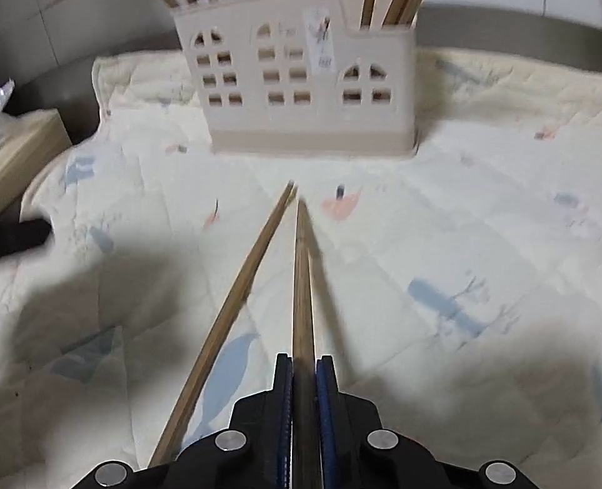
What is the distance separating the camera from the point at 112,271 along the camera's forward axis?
0.249 m

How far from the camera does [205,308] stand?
0.694 ft

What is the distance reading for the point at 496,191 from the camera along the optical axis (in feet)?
0.834

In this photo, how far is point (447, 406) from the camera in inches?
5.75

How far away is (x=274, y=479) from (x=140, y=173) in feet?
1.132

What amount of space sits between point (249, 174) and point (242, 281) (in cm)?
12.4

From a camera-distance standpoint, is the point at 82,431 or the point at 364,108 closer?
the point at 82,431

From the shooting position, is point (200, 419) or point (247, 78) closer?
point (200, 419)

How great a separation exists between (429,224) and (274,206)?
0.356ft

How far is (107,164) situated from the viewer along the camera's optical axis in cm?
37.7

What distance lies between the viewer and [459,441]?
0.436 ft

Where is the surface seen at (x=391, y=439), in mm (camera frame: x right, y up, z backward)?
(20, -43, -76)

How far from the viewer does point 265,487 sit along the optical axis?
6.6 centimetres

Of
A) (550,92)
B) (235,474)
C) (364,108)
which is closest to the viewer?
(235,474)

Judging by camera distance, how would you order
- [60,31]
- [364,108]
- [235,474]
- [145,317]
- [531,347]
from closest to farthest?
[235,474], [531,347], [145,317], [364,108], [60,31]

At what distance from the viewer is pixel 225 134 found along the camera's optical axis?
343mm

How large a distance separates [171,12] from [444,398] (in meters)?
0.336

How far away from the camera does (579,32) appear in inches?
10.44

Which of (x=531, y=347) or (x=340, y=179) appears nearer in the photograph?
(x=531, y=347)

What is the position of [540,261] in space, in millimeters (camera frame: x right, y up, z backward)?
(143, -8, -198)

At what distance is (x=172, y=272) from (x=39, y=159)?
0.381 meters

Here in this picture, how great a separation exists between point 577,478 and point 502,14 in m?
0.376

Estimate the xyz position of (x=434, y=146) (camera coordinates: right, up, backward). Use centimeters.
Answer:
(11.4, 8.6, -31.1)
